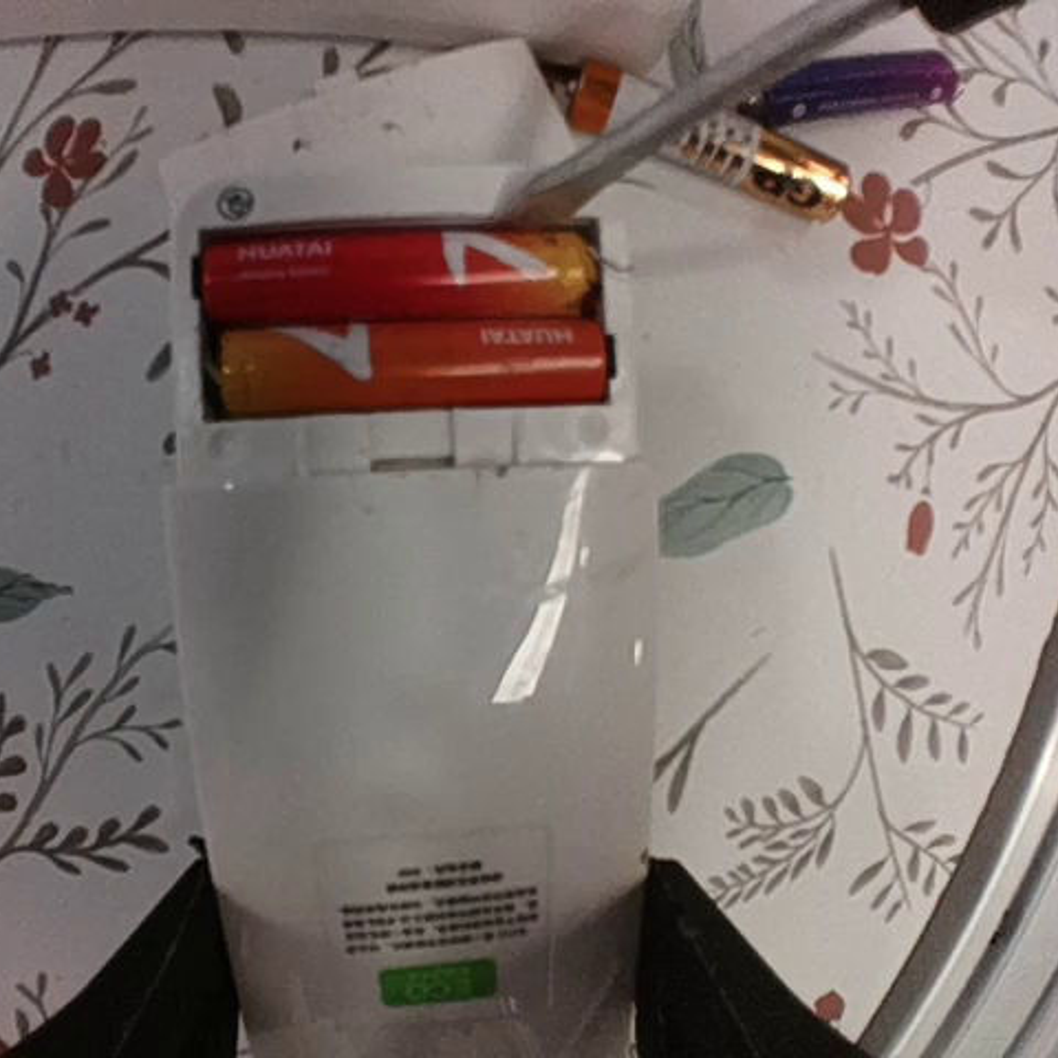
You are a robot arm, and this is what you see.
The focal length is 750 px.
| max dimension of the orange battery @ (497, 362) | 4.2 centimeters |
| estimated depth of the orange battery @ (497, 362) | 7.9 centimeters |
